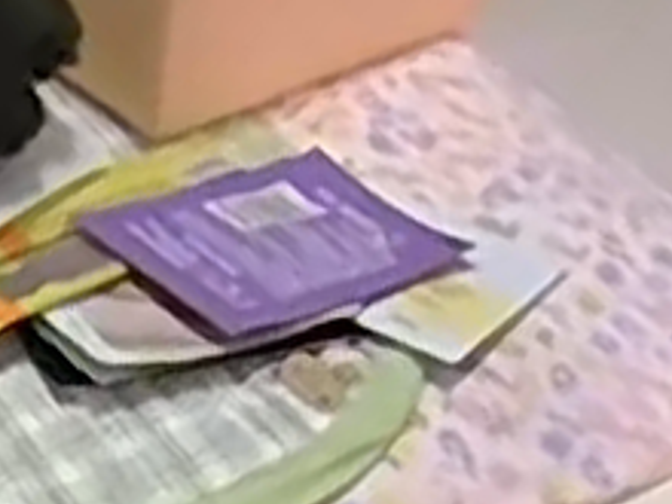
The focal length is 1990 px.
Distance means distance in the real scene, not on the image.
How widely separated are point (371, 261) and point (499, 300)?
36 mm

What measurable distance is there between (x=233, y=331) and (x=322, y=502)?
55mm

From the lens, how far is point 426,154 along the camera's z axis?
605 millimetres

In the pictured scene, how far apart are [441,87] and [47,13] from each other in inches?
6.21

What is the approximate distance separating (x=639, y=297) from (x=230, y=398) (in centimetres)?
12.7

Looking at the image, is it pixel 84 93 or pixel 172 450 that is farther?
pixel 84 93

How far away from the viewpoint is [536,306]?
0.550 meters

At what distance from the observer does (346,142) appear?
60.2cm

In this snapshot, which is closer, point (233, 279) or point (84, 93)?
point (233, 279)

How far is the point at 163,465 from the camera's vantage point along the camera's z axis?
1.578 ft

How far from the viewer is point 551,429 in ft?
1.703

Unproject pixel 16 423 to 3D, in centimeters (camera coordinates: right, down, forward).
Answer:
(-7.8, 4.2, 48.3)

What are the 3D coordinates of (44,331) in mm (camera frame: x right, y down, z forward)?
(-74, 20, 505)

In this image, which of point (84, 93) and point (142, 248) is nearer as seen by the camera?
point (142, 248)

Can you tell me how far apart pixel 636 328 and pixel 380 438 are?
9.2cm

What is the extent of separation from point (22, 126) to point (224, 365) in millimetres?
86

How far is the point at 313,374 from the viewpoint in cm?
51.3

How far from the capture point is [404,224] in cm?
56.6

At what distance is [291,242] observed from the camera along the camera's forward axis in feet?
1.785

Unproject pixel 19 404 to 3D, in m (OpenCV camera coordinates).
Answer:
(-0.078, 0.038, 0.488)

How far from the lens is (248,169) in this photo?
0.590 m
